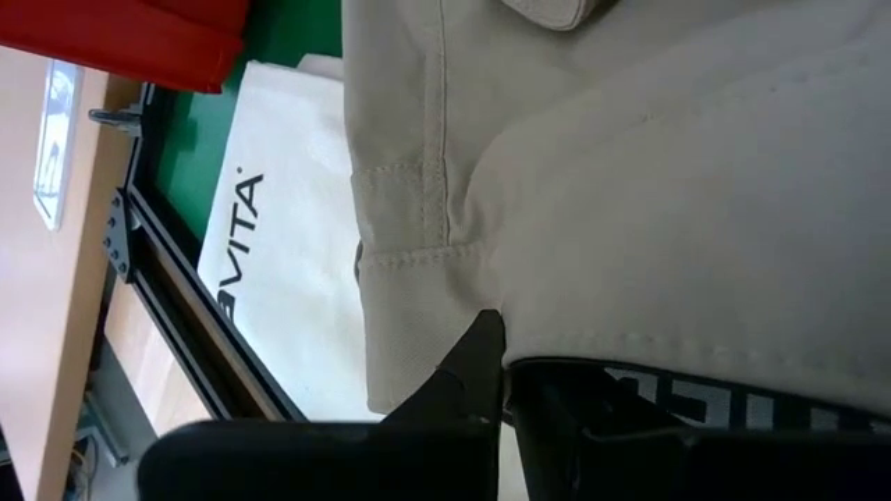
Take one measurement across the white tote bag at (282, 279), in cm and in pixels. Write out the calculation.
True size ≈ 19.2 cm
Endpoints: (256, 61), (298, 410)
Size in pixels = √((298 − 256)² + (410 − 61)²) = 352 px
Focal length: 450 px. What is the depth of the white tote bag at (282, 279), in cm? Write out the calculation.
Depth = focal length × true size ÷ size in pixels = 450 × 19.2 ÷ 352 = 24.5 cm
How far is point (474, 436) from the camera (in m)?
0.036
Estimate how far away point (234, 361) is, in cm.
28.0
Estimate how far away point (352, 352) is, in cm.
21.2
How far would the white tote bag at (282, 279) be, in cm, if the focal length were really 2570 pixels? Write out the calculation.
Depth = focal length × true size ÷ size in pixels = 2570 × 19.2 ÷ 352 = 140.2 cm
